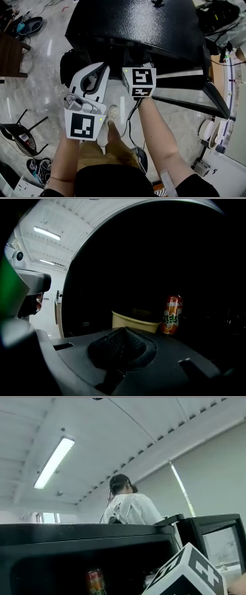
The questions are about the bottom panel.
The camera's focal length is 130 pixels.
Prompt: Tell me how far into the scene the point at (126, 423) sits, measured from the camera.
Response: Looks like 7.6 feet.

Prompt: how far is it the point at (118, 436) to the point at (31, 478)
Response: 6.3 feet or so.

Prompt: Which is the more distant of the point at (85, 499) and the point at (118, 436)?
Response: The point at (85, 499).

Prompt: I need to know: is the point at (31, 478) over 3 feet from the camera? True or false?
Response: True

